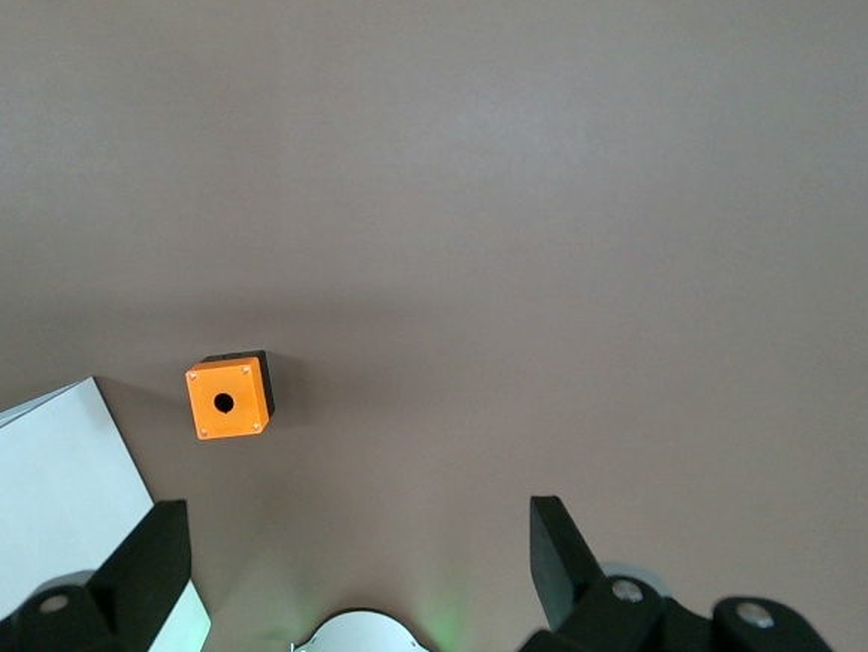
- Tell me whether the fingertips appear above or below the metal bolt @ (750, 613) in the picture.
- above
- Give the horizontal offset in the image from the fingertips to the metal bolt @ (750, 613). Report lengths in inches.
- right: 2.7 inches
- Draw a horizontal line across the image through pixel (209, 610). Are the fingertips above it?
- yes
